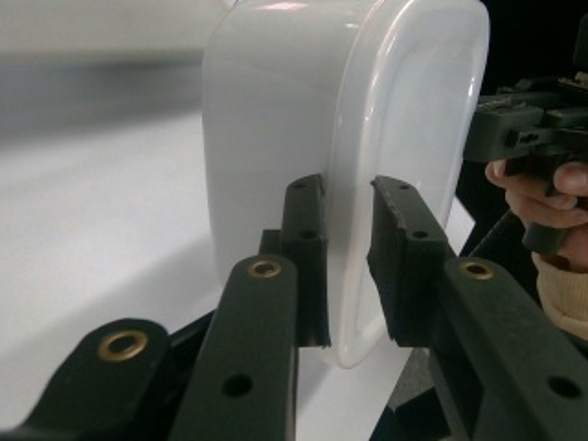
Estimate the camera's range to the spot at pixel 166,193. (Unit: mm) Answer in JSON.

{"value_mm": 256}

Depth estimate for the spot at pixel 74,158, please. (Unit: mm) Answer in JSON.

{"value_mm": 228}

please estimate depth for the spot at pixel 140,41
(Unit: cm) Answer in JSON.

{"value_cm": 28.6}

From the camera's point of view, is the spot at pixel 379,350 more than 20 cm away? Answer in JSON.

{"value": true}

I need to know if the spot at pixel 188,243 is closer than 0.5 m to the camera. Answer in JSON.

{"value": true}

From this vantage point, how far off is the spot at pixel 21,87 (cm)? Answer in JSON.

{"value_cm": 22.9}

